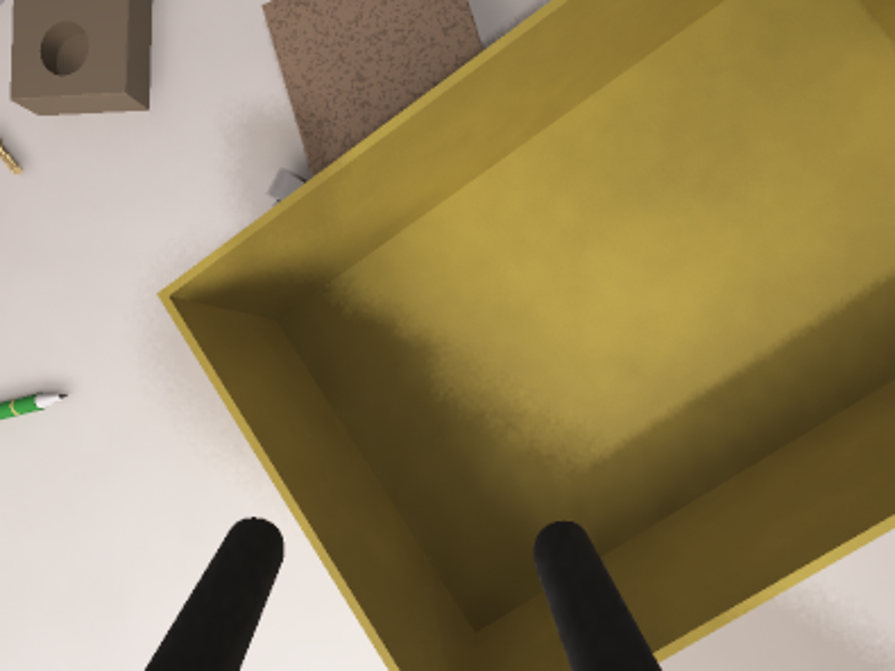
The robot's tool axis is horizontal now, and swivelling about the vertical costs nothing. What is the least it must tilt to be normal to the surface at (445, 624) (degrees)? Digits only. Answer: 0
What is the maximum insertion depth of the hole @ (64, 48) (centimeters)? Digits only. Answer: 1
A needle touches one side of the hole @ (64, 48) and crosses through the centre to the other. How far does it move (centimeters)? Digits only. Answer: 3
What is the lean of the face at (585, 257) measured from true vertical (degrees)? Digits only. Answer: 90
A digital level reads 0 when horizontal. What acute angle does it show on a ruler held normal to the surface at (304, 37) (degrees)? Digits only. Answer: 90
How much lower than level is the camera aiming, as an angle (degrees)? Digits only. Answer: 83
